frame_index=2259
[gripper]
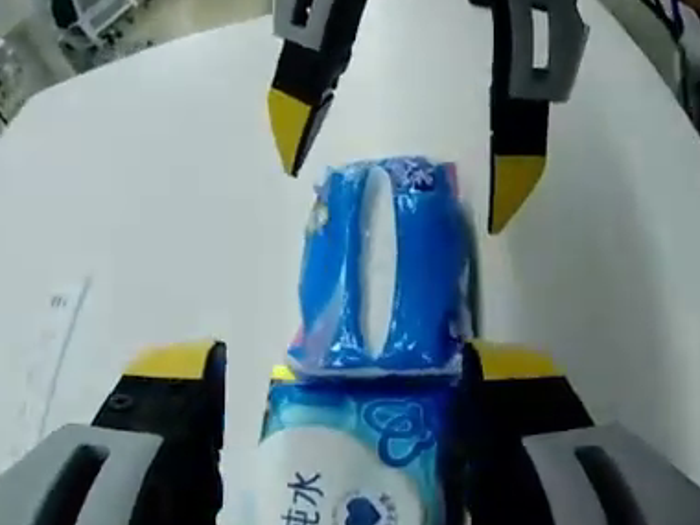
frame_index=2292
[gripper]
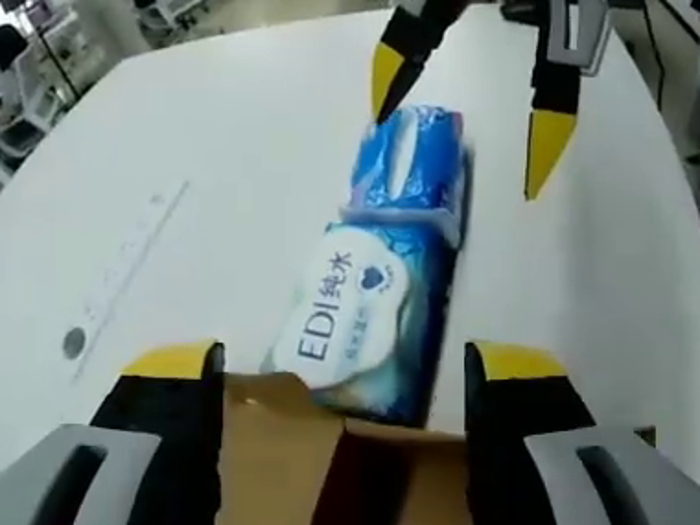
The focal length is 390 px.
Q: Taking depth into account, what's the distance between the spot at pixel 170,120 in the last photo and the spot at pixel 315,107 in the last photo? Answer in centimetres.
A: 26.4 centimetres
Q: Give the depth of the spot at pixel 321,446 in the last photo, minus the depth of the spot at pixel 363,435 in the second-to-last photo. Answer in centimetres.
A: 3.0 centimetres
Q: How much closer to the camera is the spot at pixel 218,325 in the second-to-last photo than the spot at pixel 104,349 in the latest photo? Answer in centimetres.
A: 7.5 centimetres
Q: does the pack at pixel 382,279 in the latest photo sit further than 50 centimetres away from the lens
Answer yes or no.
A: no
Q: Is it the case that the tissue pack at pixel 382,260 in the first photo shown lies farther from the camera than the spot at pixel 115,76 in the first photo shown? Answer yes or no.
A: no
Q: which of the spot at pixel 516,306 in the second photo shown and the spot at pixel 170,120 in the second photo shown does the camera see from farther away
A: the spot at pixel 170,120 in the second photo shown
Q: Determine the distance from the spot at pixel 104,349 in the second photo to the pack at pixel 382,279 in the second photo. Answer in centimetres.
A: 29.7 centimetres
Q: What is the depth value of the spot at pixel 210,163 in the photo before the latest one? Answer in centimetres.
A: 34.8 centimetres
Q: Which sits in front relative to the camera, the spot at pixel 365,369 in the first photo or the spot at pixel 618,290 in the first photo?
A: the spot at pixel 365,369 in the first photo
